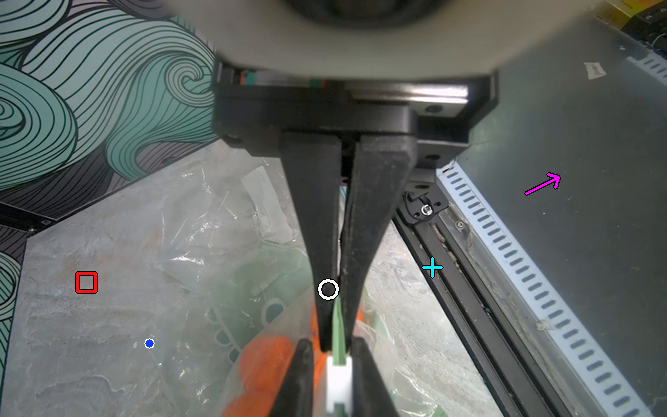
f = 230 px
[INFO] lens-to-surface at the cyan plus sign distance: 13.0 in
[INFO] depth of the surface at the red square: 17.4 in
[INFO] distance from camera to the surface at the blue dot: 14.7 in
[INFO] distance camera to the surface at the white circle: 3.6 in
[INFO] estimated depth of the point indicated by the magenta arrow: 13.1 in
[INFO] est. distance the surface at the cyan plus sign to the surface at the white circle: 11.2 in
